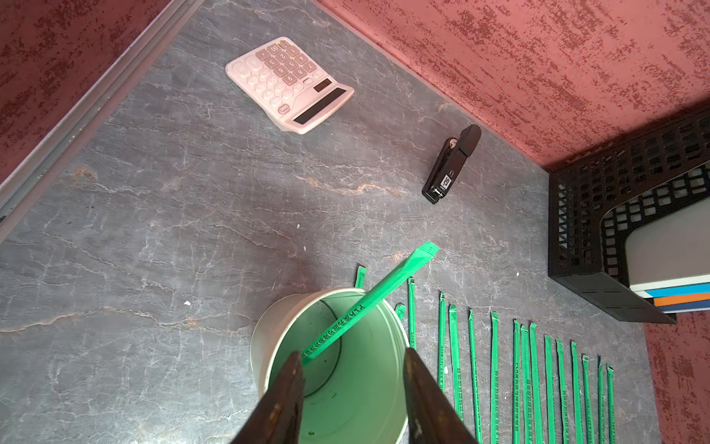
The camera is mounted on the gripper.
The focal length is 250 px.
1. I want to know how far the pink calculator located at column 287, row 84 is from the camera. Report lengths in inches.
13.8 in
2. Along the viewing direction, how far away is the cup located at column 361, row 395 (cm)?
22.1 cm
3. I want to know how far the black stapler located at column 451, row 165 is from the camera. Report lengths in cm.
41.7 cm
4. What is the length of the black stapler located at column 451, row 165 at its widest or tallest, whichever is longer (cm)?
15.1 cm
